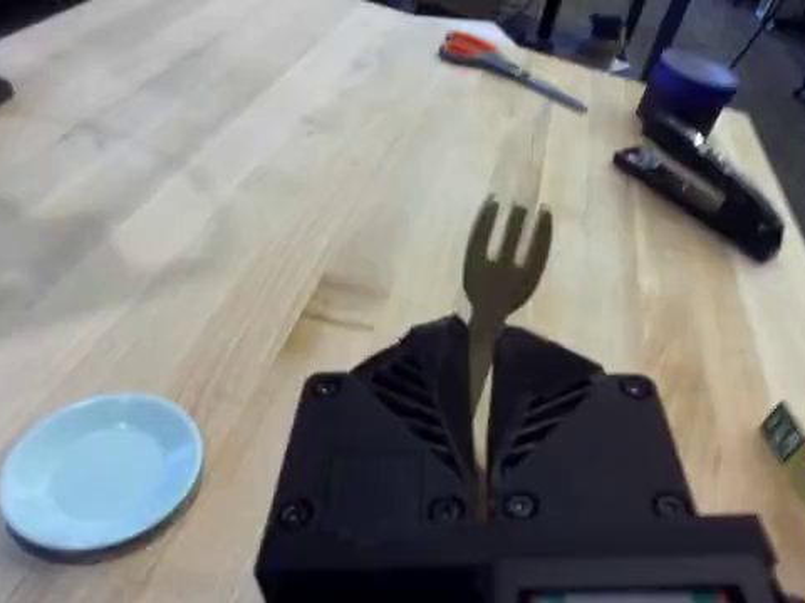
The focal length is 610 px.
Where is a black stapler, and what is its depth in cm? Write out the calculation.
Pixel: (678, 166)
Opposite edges: (646, 141), (782, 233)
Size in the image = sqrt((782 - 646)^2 + (233 - 141)^2) = 164 px
True size ≈ 15.8 cm
Distance from the camera = focal length * true size / size in the image = 610 * 15.8 / 164 = 58.8 cm
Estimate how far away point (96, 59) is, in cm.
55.3
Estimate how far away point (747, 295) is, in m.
0.514
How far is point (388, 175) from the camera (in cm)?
52.4
